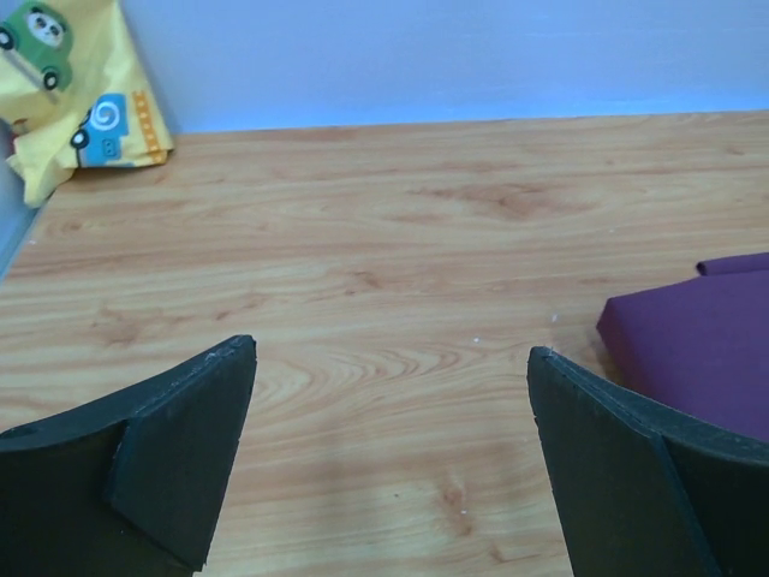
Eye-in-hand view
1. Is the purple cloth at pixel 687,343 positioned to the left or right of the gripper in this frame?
right
